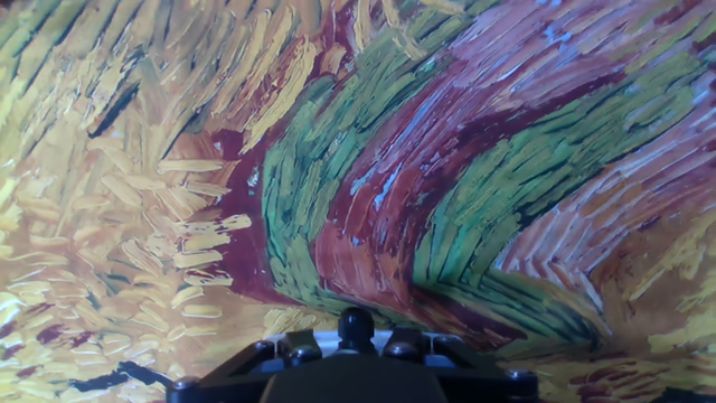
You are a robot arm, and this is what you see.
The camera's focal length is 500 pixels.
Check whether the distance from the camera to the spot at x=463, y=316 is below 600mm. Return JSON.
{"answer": true}
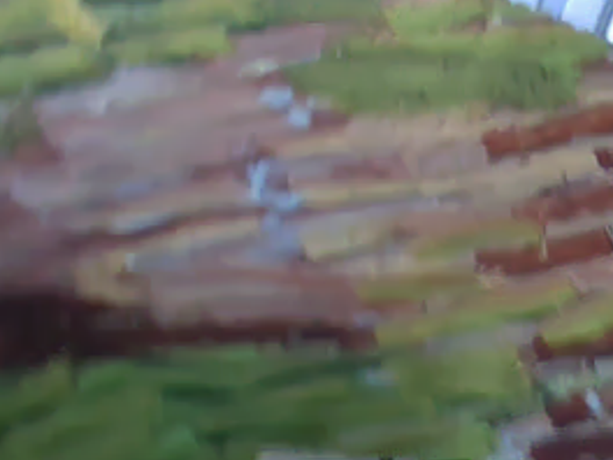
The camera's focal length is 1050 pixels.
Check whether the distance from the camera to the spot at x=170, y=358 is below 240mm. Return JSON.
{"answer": false}
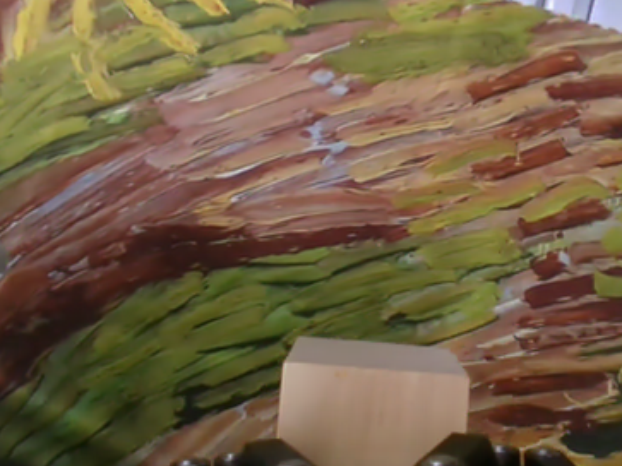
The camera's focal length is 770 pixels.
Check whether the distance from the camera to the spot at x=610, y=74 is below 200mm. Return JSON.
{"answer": false}
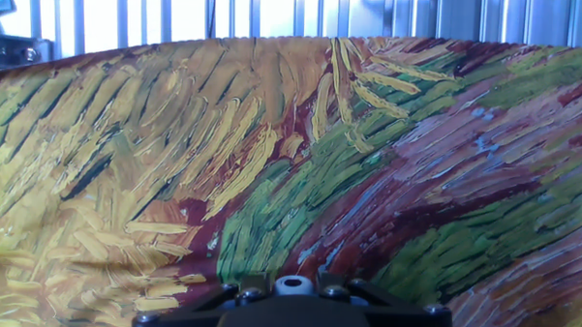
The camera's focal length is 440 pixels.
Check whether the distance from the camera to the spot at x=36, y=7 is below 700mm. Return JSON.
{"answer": true}
